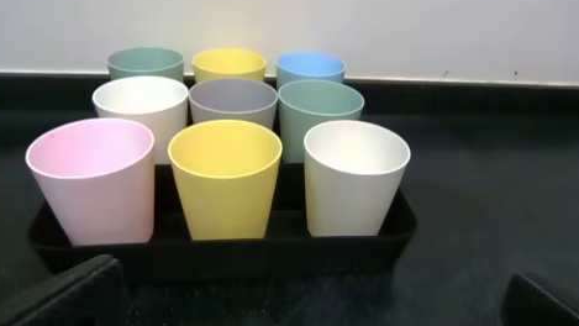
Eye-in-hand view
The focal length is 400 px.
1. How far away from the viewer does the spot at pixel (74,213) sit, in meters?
0.250 m
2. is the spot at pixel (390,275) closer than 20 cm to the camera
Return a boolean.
false
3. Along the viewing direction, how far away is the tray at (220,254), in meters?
0.266 m
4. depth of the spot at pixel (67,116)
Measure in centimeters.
47.1 cm
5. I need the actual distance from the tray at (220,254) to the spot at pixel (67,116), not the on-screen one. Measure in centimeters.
31.9 cm
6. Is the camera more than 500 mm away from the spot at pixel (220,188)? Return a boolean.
false
